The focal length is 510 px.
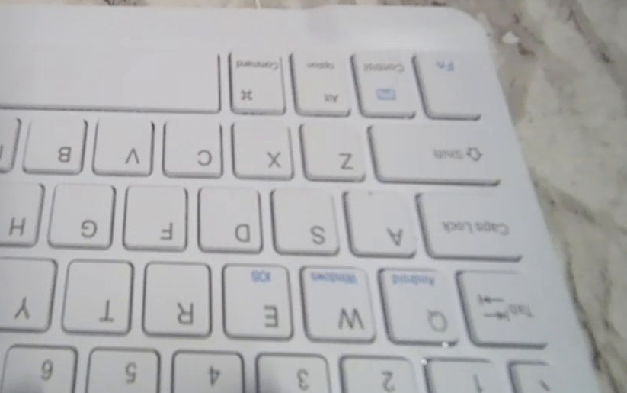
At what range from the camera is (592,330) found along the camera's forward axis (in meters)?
0.135

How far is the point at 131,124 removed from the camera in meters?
0.121

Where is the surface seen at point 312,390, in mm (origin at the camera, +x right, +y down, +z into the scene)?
(-2, 35, 110)

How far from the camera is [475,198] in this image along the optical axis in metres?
0.138

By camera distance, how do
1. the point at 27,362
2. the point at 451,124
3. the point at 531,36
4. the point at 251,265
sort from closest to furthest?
the point at 27,362
the point at 251,265
the point at 451,124
the point at 531,36

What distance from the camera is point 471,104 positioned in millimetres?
149

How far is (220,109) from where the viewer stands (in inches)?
5.06

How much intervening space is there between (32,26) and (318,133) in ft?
0.271

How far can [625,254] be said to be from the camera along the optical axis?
5.74 inches

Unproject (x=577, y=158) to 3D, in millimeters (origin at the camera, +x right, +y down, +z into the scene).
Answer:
(62, -11, 153)

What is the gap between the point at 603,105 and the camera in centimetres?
16.3

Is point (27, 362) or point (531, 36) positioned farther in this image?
point (531, 36)

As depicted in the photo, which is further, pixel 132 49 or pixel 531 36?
pixel 531 36

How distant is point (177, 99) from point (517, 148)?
0.085 m

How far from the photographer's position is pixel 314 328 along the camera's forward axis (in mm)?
114

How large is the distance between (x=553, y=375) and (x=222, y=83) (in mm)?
91

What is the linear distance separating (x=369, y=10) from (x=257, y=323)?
90mm

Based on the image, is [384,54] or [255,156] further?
[384,54]

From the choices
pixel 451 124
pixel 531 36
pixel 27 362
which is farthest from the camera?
pixel 531 36

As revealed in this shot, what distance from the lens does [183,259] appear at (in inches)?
4.40

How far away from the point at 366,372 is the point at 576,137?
0.273 feet

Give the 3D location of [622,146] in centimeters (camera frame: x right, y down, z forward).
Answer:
(7.4, -1.4, 15.9)

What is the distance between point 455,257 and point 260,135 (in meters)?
0.049
